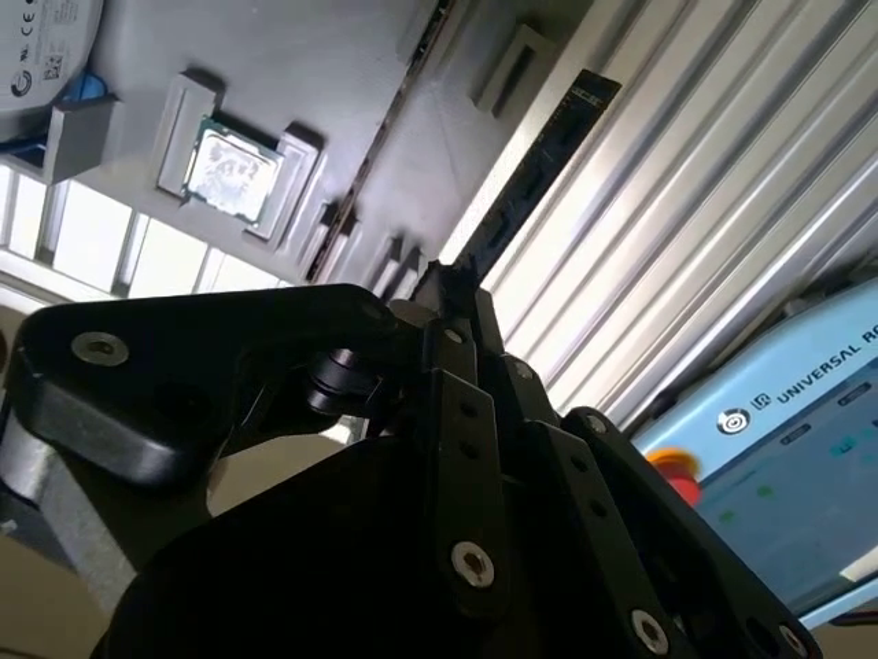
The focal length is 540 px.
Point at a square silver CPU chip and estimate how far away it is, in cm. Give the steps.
Position in the image: (233, 170)
Endpoints: (193, 155), (270, 190)
Apparent span = sqrt((270 - 193)^2 + (190 - 155)^2) = 85 px
True span: about 3.6 cm
Depth = focal length * true span / apparent span = 540 * 3.6 / 85 = 22.9 cm
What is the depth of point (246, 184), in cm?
24.5
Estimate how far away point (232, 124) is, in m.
0.24
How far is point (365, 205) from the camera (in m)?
0.26
